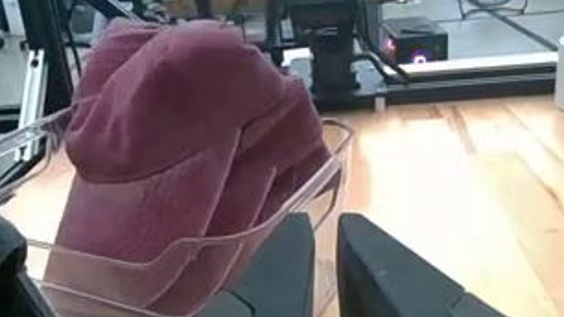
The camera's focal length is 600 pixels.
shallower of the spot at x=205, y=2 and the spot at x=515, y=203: spot at x=205, y=2
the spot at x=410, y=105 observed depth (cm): 77.3
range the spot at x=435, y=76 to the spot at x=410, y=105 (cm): 7.8
